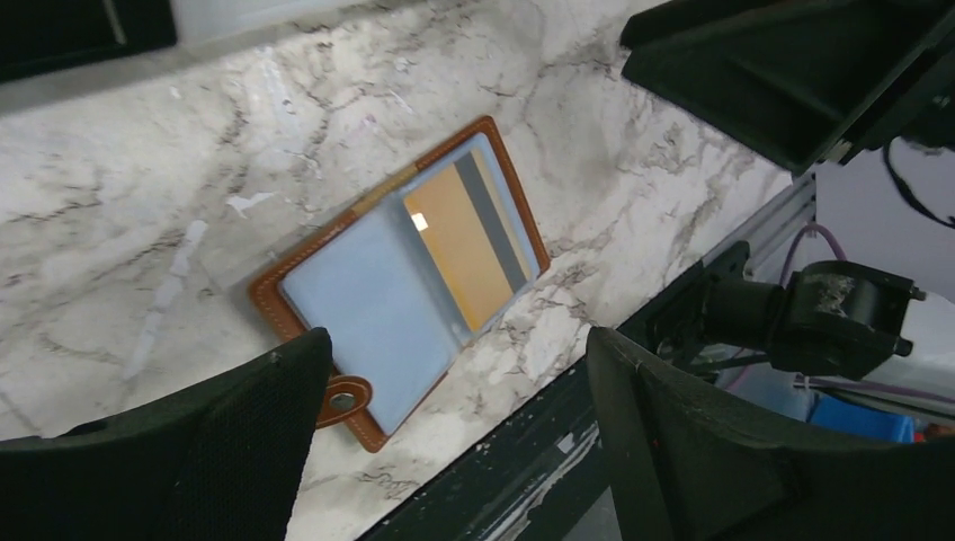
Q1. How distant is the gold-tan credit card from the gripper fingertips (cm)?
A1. 10.9 cm

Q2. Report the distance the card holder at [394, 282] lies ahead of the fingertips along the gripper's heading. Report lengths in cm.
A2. 6.5 cm

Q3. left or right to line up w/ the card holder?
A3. Left

